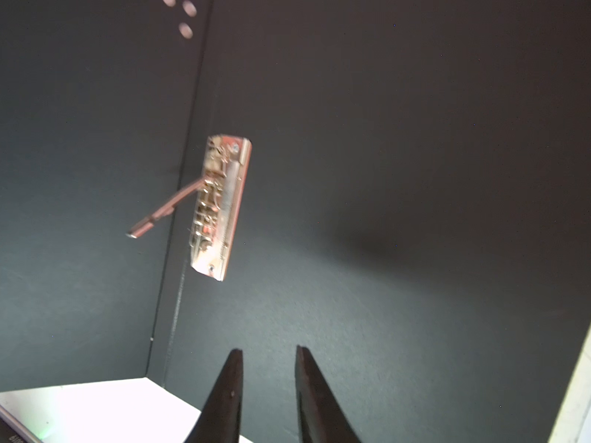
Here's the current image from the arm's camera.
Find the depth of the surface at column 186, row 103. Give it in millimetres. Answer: 183 mm.
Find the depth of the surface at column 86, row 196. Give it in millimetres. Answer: 146 mm.
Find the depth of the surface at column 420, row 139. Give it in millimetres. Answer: 153 mm.
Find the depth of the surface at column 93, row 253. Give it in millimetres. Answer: 156 mm.
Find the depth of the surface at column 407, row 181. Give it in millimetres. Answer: 155 mm.
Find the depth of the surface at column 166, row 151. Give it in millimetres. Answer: 181 mm.
